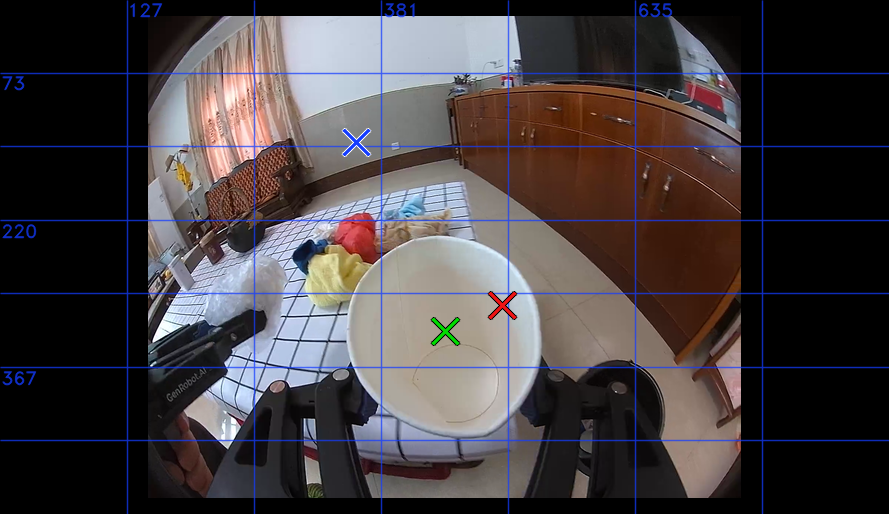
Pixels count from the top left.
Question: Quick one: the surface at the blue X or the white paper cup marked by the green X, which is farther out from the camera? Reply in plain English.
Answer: That's the surface at the blue X.

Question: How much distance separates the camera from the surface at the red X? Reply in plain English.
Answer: That's 3.6 in.

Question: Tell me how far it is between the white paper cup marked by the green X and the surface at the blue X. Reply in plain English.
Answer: It comes to 106.8 in.

